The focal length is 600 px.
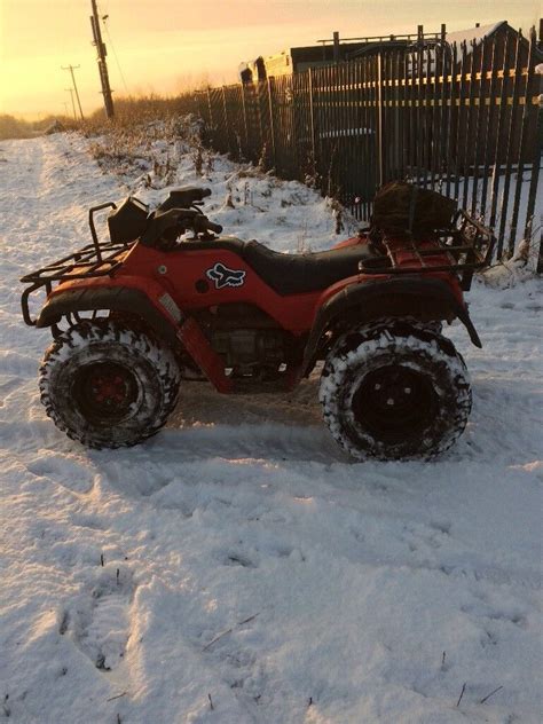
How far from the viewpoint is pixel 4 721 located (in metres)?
1.90

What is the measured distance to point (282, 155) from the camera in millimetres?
11656

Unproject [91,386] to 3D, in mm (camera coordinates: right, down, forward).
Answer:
(-1037, 142, 3428)

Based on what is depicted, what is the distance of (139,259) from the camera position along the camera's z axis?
335 centimetres

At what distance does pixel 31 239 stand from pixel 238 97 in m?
7.56

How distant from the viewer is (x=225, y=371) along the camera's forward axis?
3.62 metres

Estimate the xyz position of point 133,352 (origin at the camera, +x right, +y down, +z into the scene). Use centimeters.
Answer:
(-76, -5, 327)

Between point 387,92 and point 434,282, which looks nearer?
point 434,282

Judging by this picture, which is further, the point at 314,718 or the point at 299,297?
the point at 299,297

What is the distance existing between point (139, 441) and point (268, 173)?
8776mm

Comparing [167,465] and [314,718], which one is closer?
[314,718]

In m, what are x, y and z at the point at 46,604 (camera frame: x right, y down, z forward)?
(-0.87, 0.94, 2.31)

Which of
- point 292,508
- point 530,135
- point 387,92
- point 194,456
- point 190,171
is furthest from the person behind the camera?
point 190,171

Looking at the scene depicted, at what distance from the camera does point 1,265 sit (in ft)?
24.6

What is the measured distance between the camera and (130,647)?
215 centimetres

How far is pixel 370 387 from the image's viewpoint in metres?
3.18

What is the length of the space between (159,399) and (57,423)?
2.02ft

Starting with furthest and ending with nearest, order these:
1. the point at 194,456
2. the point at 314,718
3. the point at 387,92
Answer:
the point at 387,92 → the point at 194,456 → the point at 314,718

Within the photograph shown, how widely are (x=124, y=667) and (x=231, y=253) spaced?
210 centimetres

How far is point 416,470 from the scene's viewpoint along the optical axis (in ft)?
10.3

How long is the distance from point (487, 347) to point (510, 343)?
0.21 m

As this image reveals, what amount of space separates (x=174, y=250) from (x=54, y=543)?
1652 millimetres

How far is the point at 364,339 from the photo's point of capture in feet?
10.0
